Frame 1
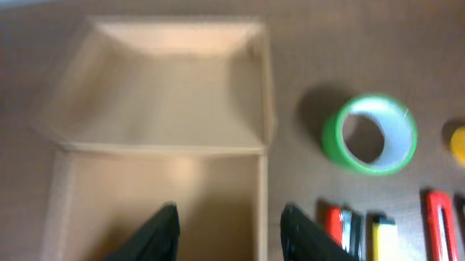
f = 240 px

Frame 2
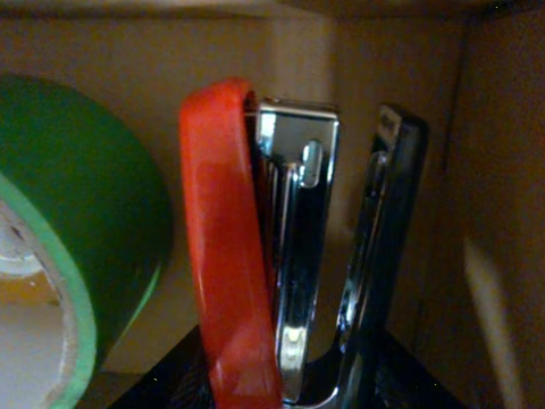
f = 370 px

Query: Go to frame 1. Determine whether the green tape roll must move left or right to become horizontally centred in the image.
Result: left
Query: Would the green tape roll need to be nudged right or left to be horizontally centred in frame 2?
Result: right
